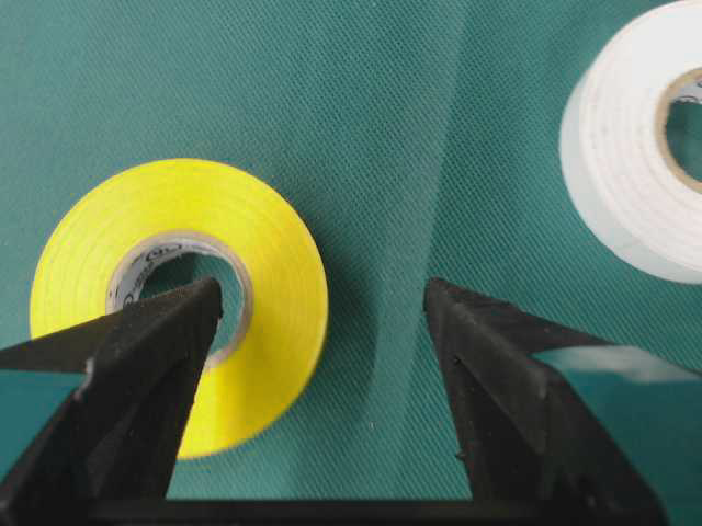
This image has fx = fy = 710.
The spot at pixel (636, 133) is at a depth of 184 mm.
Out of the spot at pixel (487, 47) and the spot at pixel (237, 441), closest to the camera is the spot at pixel (237, 441).
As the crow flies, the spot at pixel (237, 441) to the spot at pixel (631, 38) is 144 mm.
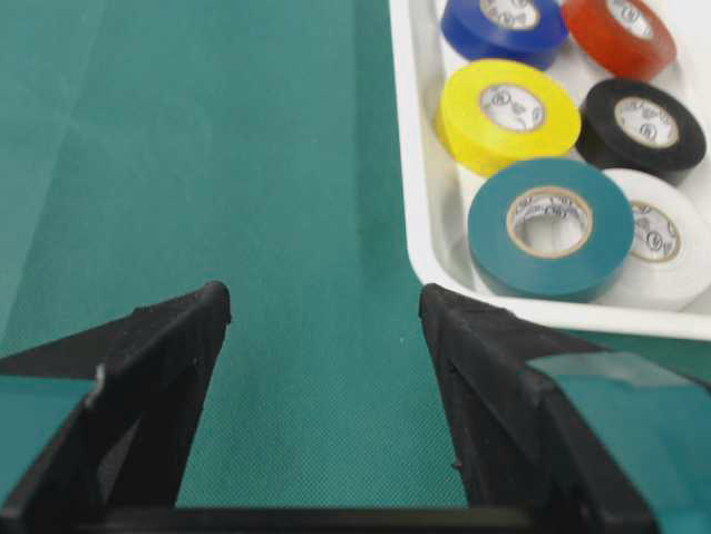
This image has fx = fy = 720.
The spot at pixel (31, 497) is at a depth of 76 mm.
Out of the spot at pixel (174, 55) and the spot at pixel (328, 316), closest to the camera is the spot at pixel (328, 316).
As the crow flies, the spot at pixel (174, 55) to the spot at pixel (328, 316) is 175 mm.
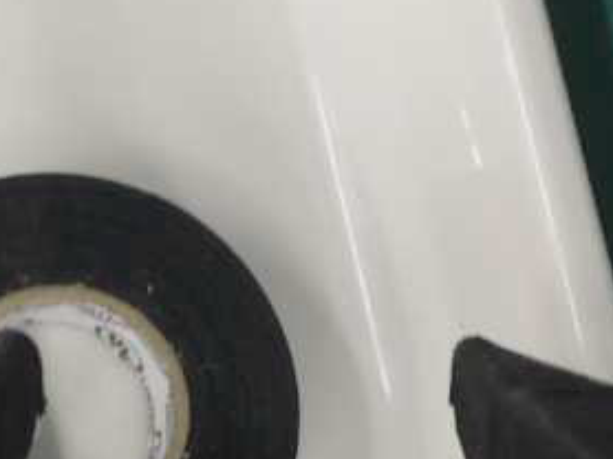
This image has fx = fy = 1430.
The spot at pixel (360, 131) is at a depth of 243 mm.
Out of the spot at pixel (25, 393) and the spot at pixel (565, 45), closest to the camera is the spot at pixel (25, 393).
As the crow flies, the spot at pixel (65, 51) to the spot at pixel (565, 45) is 91 mm.
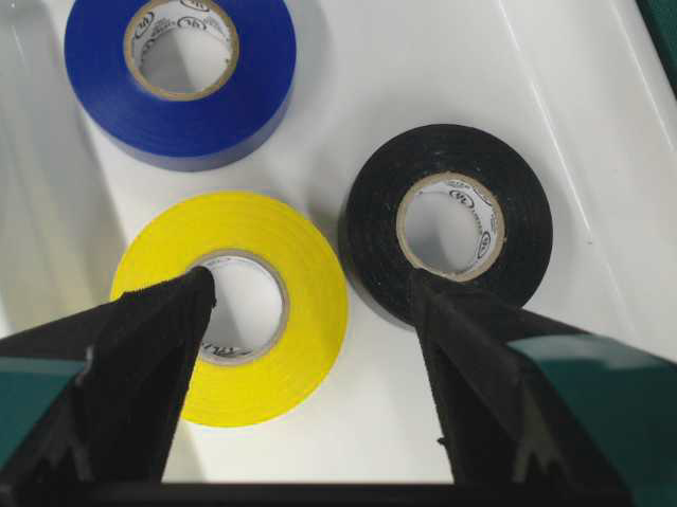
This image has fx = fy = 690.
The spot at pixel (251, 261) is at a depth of 219 mm.
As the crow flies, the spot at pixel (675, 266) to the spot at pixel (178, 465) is 185 mm.
